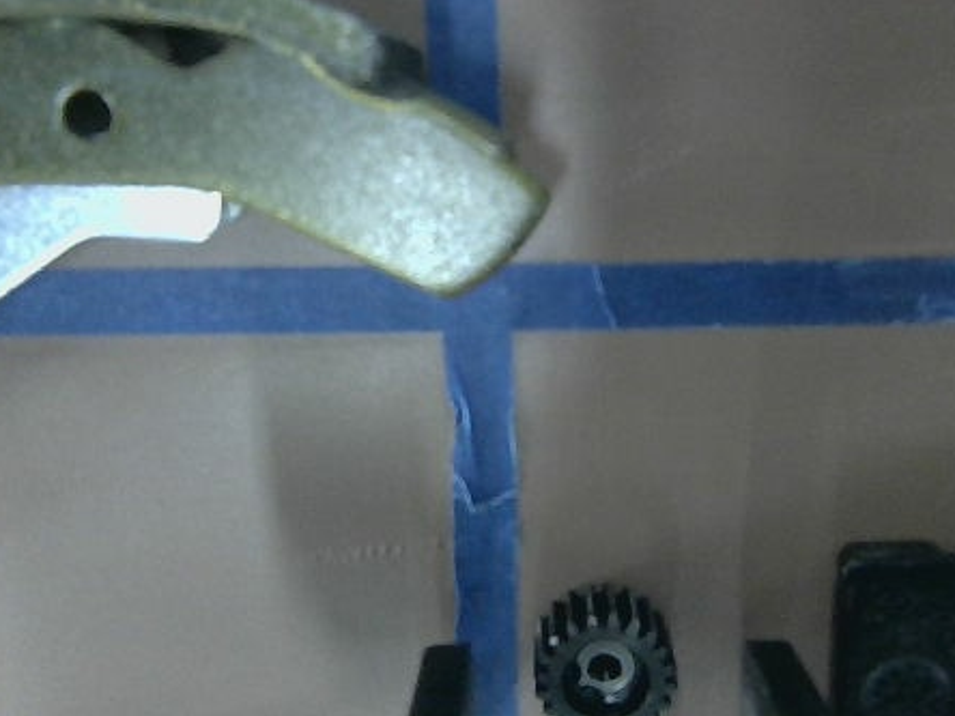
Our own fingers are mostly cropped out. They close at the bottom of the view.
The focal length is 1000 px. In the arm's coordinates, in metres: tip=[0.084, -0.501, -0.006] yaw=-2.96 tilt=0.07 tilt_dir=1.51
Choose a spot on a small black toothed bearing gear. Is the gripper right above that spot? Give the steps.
Small black toothed bearing gear: at (601, 652)
Going straight down, the gripper lands at: (605, 701)
Gap right in the picture ≈ -0.001 m
Gap up in the picture ≈ 0.010 m
Picture right, in the arm's axes = (cos(yaw), sin(yaw)) = (cos(-2.96), sin(-2.96)) = (-0.984, -0.181)
Picture up, in the arm's axes = (-sin(yaw), cos(yaw)) = (0.181, -0.984)
Move = gap right × picture right + gap up × picture up = -0.001 × (-0.984, -0.181) + 0.010 × (0.181, -0.984) = (0.003, -0.010) m
New position = tip + move = (0.084, -0.501) + (0.003, -0.010) = (0.087, -0.511) m
Length of the move = √(0.003² + (-0.010)²) = 0.010 m
Lined up (within 0.02 m)? 0.010 < 0.02, so yes
